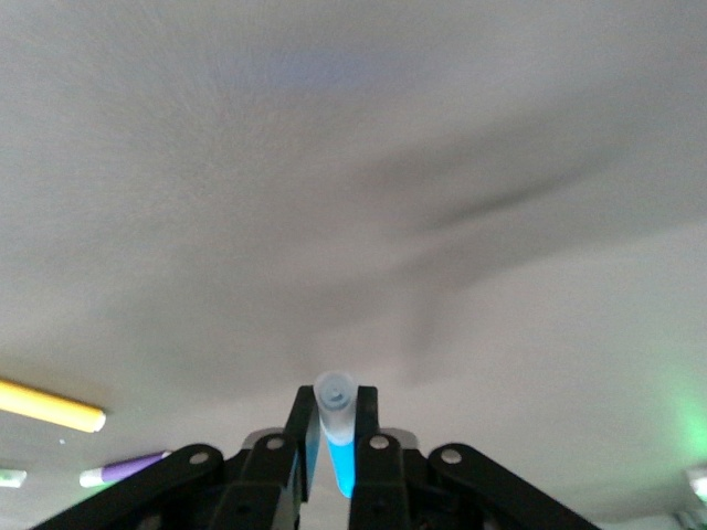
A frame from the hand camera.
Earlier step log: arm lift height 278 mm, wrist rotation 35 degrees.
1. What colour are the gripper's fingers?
Black
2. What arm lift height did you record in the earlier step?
278 mm
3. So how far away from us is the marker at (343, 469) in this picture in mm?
169 mm
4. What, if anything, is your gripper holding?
It is holding a blue marker-like object with a whitish, translucent end between its fingers.
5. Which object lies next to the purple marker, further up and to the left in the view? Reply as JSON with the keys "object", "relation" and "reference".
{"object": "yellow marker", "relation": "next to", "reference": "purple marker"}
